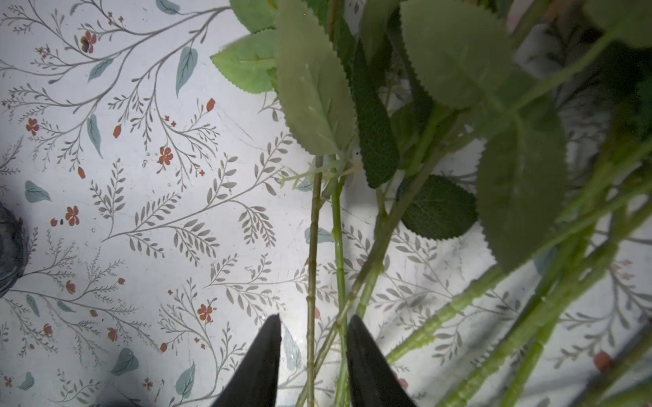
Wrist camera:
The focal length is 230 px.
- Measure how far the flowers located at 314,88 is from the gripper's fingertips. Roughly is fine.
- 4 inches
